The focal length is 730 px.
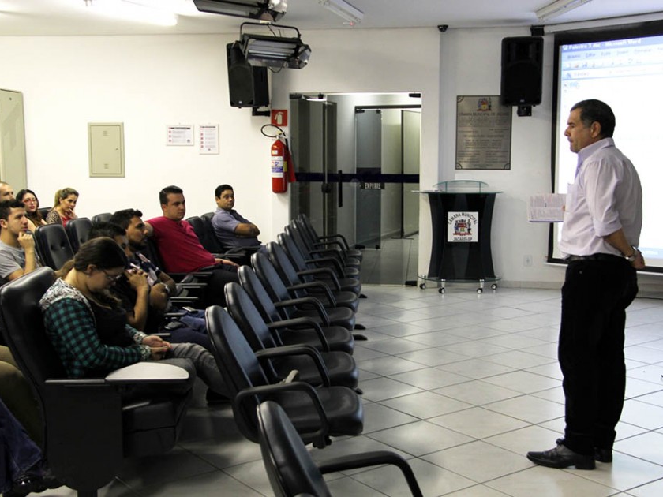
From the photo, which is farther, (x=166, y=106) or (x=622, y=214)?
(x=166, y=106)

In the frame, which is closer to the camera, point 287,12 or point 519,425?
point 519,425

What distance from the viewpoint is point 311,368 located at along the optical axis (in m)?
3.37

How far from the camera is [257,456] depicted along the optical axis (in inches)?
134

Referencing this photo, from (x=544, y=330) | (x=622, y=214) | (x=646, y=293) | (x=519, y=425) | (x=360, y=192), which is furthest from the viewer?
(x=360, y=192)

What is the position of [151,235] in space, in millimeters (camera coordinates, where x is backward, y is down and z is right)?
(-5216, -93, -1283)

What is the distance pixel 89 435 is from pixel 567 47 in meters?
6.51

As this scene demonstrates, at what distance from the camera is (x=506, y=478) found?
319 centimetres

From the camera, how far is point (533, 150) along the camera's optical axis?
25.9ft

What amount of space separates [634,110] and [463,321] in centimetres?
281

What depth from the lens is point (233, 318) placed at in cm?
303

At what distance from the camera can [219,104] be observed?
810 centimetres

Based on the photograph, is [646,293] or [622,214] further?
[646,293]

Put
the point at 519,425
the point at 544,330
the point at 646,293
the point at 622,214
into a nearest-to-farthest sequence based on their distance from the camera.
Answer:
the point at 622,214 < the point at 519,425 < the point at 544,330 < the point at 646,293

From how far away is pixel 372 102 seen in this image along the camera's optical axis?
891 centimetres

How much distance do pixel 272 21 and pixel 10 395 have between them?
392 cm

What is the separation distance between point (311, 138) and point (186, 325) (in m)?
4.93

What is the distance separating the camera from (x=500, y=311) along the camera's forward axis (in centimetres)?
681

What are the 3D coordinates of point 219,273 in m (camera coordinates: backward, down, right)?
(-5.37, 0.18, -0.82)

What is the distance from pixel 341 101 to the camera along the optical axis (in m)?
8.75

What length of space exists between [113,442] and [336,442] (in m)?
1.22

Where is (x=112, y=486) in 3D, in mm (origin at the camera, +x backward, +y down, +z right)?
(-3051, 995, -916)

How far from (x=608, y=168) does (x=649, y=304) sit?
452 cm
